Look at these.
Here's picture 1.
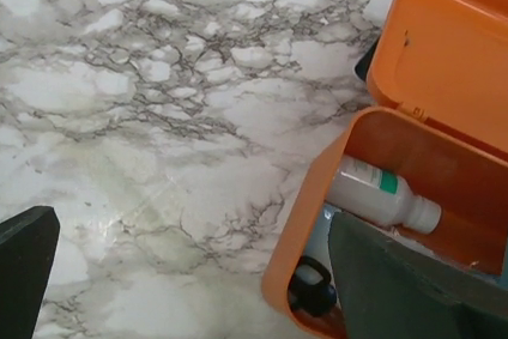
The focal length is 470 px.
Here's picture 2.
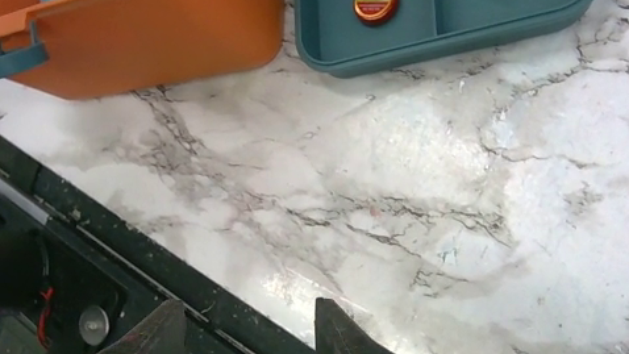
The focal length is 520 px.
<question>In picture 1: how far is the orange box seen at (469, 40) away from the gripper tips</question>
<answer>approximately 345 millimeters</answer>
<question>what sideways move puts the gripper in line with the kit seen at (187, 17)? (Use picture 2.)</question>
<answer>left: 36 millimeters</answer>
